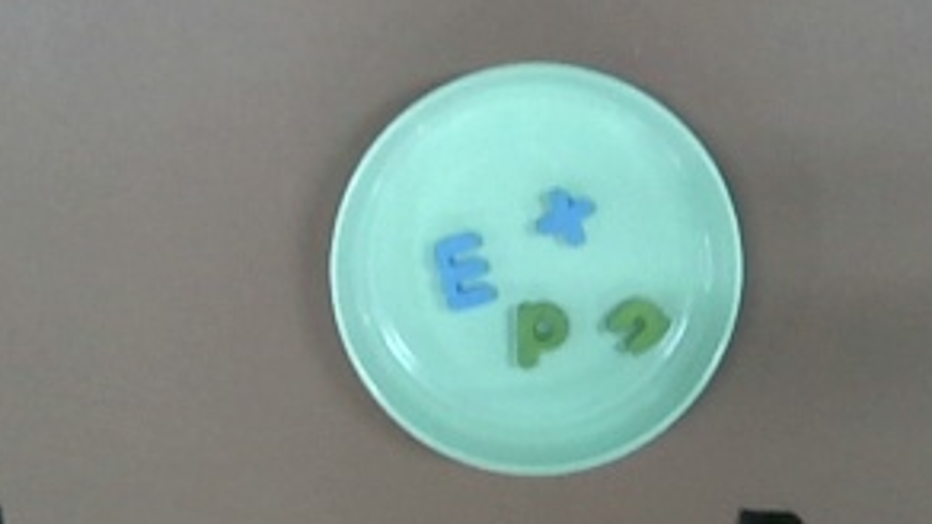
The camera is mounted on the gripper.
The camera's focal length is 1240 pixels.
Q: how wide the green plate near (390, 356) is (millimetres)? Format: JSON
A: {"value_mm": 201}
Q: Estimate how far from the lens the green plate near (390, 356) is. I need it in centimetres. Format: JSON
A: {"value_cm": 61.8}
